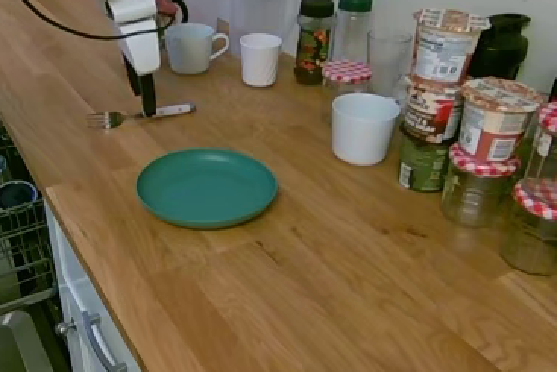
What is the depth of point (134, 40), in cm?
84.1
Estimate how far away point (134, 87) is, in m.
1.03
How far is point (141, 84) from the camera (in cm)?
92.2
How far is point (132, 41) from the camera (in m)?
0.84
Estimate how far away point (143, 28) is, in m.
0.84
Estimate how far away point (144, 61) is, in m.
0.86
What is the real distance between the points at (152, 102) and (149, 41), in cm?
12.7
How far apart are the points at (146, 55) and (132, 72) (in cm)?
16.2
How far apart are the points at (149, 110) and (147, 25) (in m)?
0.16
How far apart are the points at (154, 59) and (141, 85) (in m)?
0.07
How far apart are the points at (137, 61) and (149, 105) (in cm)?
11.1
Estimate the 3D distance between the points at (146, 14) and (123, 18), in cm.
3.3
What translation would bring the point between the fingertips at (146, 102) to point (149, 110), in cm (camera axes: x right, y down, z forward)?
0.9, 1.9, -4.5
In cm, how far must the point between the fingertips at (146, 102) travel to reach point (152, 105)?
5.3
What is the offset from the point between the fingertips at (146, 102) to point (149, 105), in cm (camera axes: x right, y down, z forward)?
1.0, 1.3, -5.1
